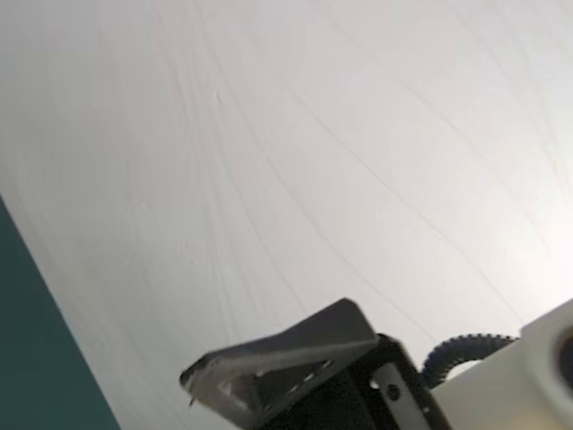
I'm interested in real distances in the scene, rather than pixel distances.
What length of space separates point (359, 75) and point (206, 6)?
211mm

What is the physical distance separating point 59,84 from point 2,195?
17.4 cm

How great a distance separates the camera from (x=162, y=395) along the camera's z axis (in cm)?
76.2

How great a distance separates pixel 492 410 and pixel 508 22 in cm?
59.2

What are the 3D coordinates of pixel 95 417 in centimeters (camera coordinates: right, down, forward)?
(-23.8, 23.3, 66.4)

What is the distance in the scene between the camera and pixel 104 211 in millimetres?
747

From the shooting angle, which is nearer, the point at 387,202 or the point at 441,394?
the point at 441,394

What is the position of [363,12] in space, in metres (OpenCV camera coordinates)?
(0.085, -0.230, 0.706)

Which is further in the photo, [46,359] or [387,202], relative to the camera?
[387,202]

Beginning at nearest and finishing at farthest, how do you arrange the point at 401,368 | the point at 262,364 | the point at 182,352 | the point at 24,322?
1. the point at 262,364
2. the point at 401,368
3. the point at 24,322
4. the point at 182,352

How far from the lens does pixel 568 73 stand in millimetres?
697

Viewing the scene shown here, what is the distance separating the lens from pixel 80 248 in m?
0.754

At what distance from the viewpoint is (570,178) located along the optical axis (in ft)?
2.315

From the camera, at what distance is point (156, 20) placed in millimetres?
723

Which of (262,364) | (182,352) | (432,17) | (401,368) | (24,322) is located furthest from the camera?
(182,352)

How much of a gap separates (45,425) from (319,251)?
376mm

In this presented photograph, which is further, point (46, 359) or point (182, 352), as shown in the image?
point (182, 352)

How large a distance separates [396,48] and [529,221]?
244 millimetres

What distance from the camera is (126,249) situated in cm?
74.9

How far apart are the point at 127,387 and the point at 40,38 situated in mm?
471

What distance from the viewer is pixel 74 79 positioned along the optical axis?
73.5cm

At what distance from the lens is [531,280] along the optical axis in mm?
717

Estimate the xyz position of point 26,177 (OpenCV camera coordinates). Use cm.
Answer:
(-37.3, -5.0, 75.1)
